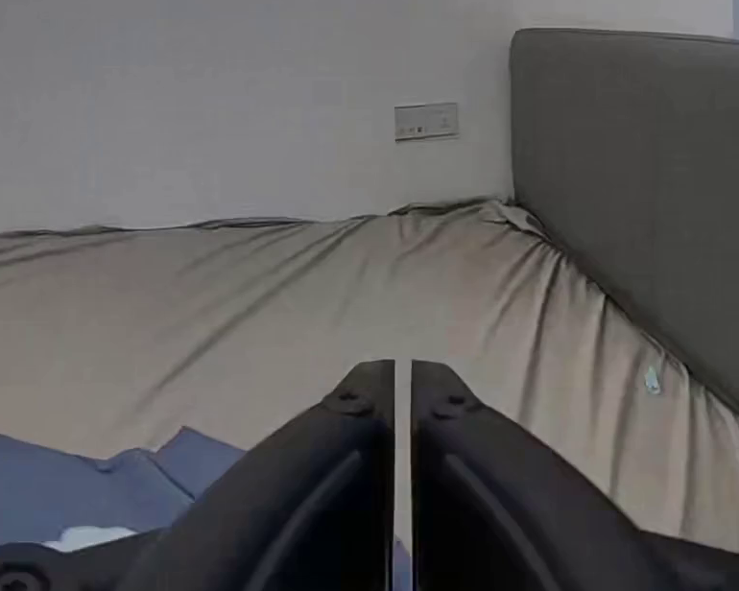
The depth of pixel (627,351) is 85 cm.
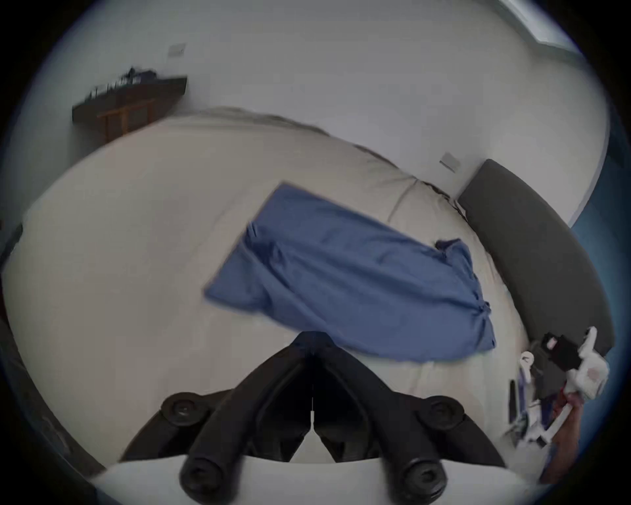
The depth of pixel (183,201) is 28 cm.
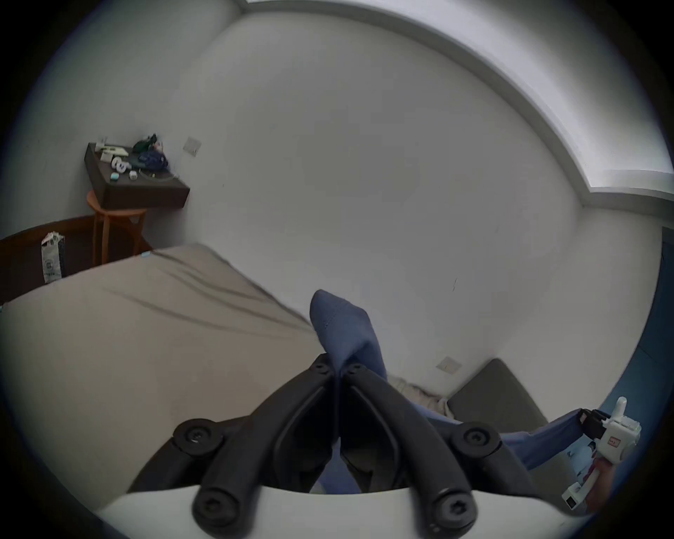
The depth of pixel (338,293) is 102 cm.
